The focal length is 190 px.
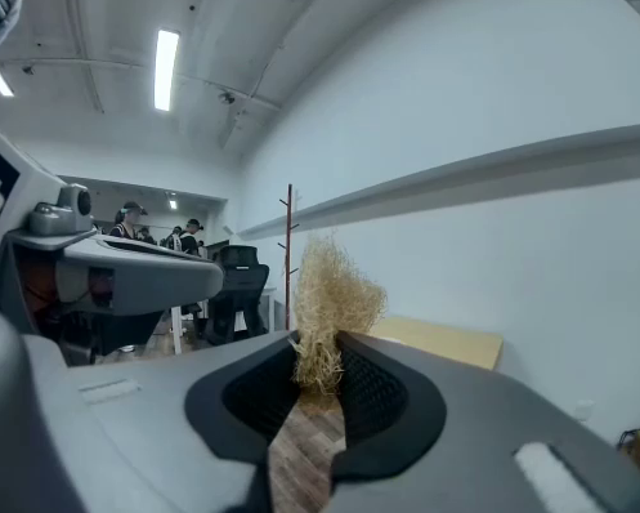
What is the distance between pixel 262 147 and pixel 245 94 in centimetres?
74.9

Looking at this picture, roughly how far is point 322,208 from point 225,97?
1.791 metres

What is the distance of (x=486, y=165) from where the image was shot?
633 millimetres

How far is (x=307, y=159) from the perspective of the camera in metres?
1.532

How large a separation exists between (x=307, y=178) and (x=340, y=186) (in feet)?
1.401

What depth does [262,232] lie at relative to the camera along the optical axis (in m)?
2.574

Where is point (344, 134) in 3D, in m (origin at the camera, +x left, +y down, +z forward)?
(-0.171, -0.837, 1.184)

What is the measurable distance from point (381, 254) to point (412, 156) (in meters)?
0.579

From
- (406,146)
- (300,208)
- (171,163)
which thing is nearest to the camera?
(406,146)

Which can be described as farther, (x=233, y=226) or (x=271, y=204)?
(x=233, y=226)

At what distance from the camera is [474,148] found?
58.6cm

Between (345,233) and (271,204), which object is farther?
(271,204)

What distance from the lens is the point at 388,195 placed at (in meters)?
1.096

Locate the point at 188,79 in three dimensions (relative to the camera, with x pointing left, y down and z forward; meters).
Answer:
(1.532, -1.998, 1.442)

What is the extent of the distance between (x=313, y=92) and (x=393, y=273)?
1773mm

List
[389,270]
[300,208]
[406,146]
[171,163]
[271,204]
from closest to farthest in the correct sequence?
[406,146] < [389,270] < [300,208] < [271,204] < [171,163]

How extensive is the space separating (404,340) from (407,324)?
0.203 meters

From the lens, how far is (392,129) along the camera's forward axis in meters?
0.892

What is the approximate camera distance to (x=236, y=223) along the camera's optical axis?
315.2 centimetres

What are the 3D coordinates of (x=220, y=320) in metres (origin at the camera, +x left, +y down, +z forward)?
(0.760, 0.503, 1.389)

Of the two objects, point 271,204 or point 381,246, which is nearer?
point 381,246

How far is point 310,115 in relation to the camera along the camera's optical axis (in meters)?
1.497

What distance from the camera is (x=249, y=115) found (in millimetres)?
2159
